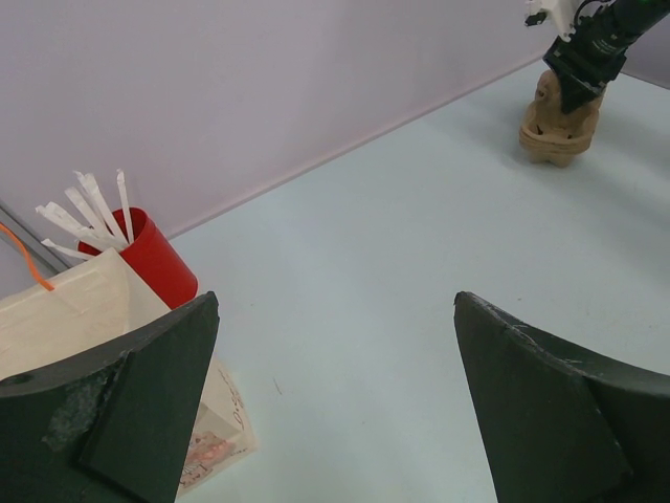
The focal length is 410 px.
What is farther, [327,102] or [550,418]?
[327,102]

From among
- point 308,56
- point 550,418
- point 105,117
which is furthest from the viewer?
point 308,56

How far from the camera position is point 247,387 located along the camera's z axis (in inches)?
21.13

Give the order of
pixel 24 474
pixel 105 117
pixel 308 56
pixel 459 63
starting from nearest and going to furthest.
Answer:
pixel 24 474 < pixel 105 117 < pixel 308 56 < pixel 459 63

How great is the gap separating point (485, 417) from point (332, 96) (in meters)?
0.732

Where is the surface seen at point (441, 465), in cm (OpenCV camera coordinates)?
(10.8, 22.3, 42.9)

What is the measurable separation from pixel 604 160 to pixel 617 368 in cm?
71.5

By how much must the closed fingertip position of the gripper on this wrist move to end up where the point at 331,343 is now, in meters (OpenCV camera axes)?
(-0.008, 0.101, 0.403)

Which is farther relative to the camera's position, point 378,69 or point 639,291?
point 378,69

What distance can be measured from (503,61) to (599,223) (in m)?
0.481

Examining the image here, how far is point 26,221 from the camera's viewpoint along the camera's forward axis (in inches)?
26.19

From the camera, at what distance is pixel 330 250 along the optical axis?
26.09 inches

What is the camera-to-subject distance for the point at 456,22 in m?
0.783

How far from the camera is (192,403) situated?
125mm

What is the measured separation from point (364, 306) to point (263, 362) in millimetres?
159

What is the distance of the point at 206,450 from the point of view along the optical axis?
430 millimetres

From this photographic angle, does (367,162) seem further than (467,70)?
No

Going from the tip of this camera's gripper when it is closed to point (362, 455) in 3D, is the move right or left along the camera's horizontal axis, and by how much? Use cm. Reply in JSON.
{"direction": "right", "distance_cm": 2.9}

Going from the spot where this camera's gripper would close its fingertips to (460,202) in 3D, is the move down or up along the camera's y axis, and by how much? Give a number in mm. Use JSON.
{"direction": "up", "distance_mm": 103}

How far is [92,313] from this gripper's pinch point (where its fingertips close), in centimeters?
33.2

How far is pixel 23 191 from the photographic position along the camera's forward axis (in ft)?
2.088

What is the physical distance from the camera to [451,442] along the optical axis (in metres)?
0.442

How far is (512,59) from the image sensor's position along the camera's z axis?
88.9cm

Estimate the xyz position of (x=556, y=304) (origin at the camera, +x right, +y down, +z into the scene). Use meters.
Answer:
(0.278, 0.063, 0.519)

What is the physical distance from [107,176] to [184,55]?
0.779ft

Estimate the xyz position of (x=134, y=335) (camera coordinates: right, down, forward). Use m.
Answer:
(-0.052, 0.020, 0.103)

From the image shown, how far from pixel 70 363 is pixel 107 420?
0.66 inches
